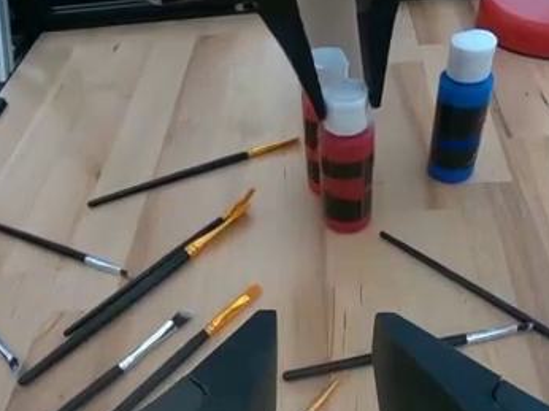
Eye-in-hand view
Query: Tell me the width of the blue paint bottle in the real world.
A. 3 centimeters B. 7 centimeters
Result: A.
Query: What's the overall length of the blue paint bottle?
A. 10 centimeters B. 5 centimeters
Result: A.
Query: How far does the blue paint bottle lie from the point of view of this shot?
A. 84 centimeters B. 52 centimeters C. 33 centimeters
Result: C.
